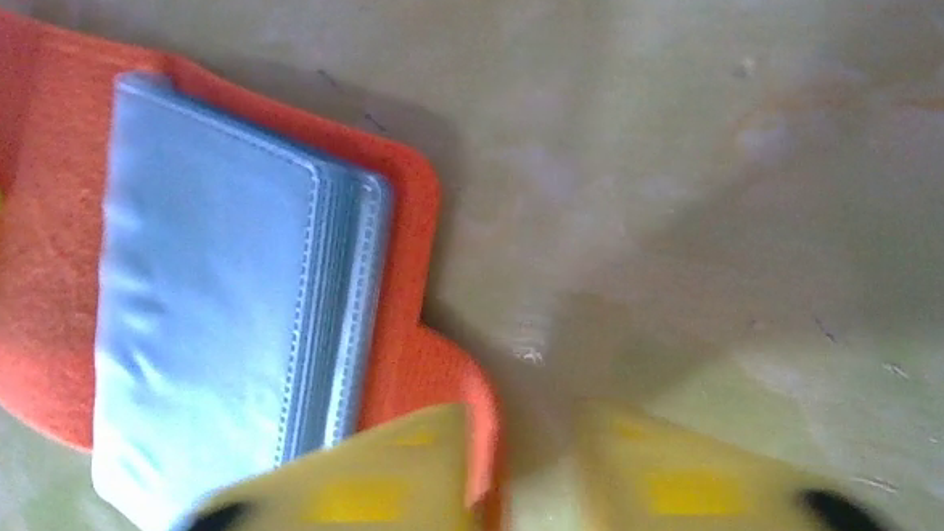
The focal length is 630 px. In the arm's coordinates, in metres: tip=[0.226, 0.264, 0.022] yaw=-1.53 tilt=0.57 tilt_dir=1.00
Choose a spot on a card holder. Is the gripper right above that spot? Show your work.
Card holder: pixel (243, 237)
Going straight down, the gripper lands at: (554, 399)
Error right in the picture ≈ -0.049 m
Error up in the picture ≈ 0.027 m
Picture right, in the arm's axes = (cos(yaw), sin(yaw)) = (cos(-1.53), sin(-1.53)) = (0.041, -0.999)
Picture up, in the arm's axes = (-sin(yaw), cos(yaw)) = (0.999, 0.041)
Move = error right × picture right + error up × picture up = -0.049 × (0.041, -0.999) + 0.027 × (0.999, 0.041) = (0.025, 0.050) m
Goal = tip + move = (0.226, 0.264) + (0.025, 0.050) = (0.251, 0.314) m
Distance to move = √(0.025² + 0.050²) = 0.056 m
Lined up (within 0.02 m)? 0.056 ≥ 0.02, so no
